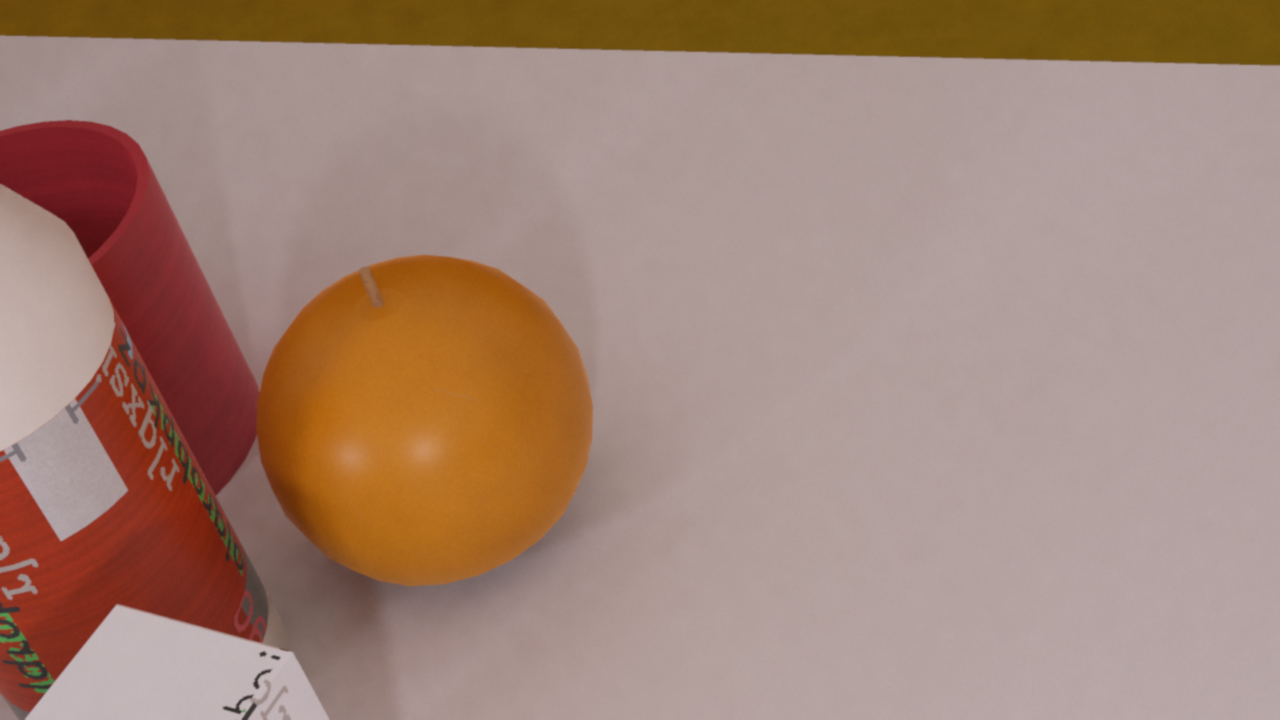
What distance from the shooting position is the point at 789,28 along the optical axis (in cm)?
234.5

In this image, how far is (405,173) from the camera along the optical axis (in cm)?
59.8

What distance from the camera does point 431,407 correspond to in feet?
1.361

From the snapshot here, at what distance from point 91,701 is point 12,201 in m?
0.101

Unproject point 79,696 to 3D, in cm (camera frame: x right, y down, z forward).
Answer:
(-9.9, 6.0, 34.0)

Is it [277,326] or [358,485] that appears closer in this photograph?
[358,485]

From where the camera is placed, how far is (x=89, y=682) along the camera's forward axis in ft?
1.123

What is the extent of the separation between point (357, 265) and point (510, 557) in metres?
0.155

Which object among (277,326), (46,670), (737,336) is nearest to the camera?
(46,670)

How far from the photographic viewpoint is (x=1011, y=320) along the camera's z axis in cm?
48.6

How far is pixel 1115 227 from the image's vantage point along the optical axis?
19.82 inches

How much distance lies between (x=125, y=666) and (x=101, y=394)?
0.208 ft

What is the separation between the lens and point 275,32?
262.9 centimetres

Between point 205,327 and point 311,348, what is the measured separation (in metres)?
0.079

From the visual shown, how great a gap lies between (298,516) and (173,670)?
0.096m

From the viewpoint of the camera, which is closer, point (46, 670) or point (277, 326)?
point (46, 670)

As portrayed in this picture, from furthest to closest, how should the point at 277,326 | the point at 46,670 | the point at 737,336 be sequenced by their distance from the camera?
1. the point at 277,326
2. the point at 737,336
3. the point at 46,670

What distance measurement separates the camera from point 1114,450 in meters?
0.446

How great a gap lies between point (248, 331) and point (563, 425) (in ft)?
0.520

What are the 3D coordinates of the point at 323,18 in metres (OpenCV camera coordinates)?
(-0.434, -0.468, 2.628)

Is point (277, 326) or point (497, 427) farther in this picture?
point (277, 326)

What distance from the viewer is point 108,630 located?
0.351 m

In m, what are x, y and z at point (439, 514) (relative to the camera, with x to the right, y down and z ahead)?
(-0.044, 0.034, 0.420)
